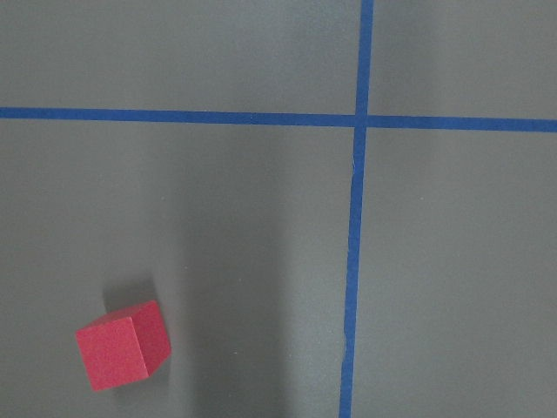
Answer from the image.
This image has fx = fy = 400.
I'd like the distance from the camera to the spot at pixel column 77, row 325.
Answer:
approx. 15 in
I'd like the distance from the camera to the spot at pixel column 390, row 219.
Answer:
approx. 14 in
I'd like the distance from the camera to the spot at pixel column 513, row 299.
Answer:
approx. 13 in
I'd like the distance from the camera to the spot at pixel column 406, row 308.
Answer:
approx. 14 in
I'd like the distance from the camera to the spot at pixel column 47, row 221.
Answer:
approx. 15 in
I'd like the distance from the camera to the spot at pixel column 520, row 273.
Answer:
approx. 13 in
